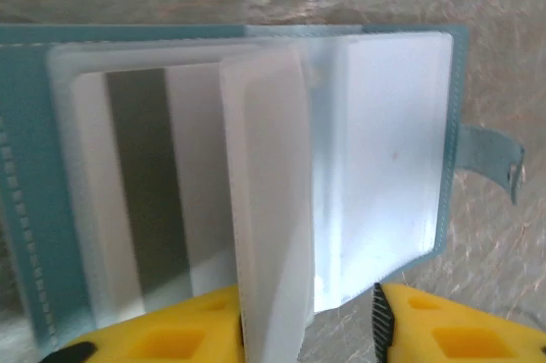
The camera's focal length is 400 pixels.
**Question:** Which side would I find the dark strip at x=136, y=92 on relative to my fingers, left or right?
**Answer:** Left.

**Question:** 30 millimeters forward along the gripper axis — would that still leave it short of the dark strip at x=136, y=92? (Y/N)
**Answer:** N.

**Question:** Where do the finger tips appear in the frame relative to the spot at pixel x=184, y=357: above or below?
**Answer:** Above.

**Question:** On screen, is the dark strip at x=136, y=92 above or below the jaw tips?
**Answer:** Above.

